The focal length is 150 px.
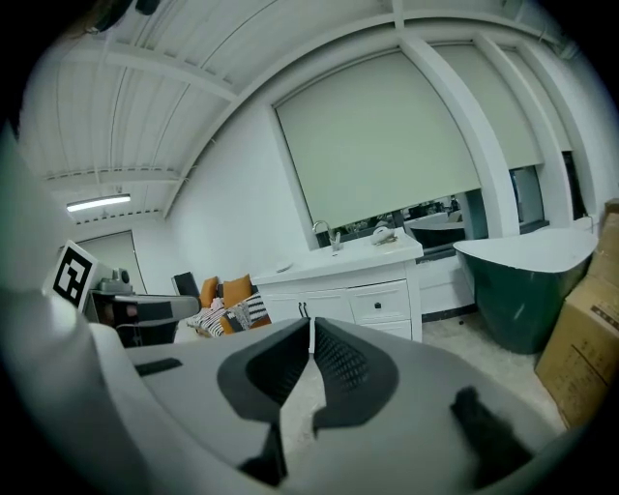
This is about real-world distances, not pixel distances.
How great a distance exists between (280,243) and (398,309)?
1.165 metres

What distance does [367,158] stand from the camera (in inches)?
43.83

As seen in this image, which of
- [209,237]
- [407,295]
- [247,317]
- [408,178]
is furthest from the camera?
[209,237]

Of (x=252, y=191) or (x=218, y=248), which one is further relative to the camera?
(x=218, y=248)

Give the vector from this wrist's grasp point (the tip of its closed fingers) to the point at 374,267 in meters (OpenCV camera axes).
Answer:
(0.299, 0.037, 0.533)

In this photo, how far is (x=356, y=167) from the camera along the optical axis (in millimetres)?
1175

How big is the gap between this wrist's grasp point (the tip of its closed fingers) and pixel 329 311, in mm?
770

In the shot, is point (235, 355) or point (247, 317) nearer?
point (235, 355)

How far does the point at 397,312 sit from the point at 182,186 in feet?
13.048

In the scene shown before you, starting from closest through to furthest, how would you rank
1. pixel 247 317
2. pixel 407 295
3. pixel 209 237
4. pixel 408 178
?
pixel 407 295 < pixel 408 178 < pixel 247 317 < pixel 209 237

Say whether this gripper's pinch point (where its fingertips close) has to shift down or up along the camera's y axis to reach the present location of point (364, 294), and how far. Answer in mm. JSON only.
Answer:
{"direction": "down", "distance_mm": 179}

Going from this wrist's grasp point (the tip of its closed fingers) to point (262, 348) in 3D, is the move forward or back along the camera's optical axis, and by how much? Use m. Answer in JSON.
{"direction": "back", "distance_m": 0.047}

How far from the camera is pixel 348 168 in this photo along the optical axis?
1205 mm

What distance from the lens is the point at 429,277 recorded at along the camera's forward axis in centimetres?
93.0

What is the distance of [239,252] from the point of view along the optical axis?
5.896 feet

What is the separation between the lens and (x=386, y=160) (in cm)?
105.1

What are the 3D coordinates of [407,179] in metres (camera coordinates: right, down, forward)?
(0.792, -0.565, 1.014)

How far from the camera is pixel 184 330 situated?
2044mm

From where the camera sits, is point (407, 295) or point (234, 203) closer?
point (407, 295)

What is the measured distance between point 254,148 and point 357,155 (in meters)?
1.102

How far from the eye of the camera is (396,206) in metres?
1.108

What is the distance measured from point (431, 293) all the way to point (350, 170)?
1.239 metres

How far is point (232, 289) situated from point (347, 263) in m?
1.645

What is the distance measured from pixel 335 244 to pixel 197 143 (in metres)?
2.506

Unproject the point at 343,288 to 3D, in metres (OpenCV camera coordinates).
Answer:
(0.167, 0.211, 0.730)

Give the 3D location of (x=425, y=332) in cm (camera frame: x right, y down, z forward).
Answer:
(89.6, 66.6, 88.5)

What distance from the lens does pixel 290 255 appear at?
1433mm
